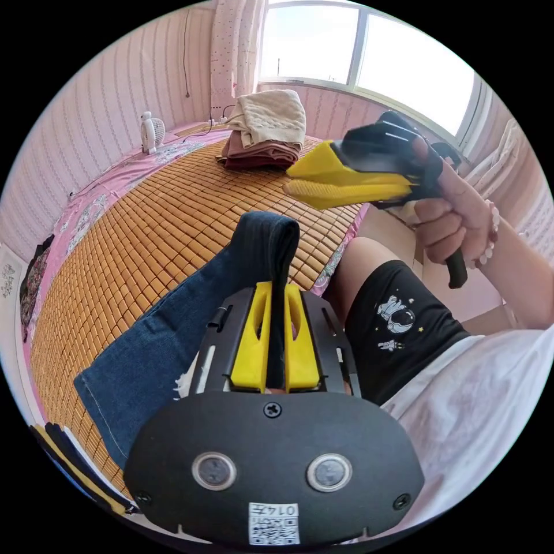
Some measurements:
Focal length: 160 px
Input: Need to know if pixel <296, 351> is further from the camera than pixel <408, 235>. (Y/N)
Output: N.
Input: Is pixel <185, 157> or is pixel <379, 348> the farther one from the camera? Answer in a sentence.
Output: Pixel <185, 157> is the farther one.
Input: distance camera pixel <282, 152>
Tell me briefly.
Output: 415 millimeters, roughly.
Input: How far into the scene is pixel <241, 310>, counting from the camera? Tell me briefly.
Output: Somewhere near 93 millimeters.
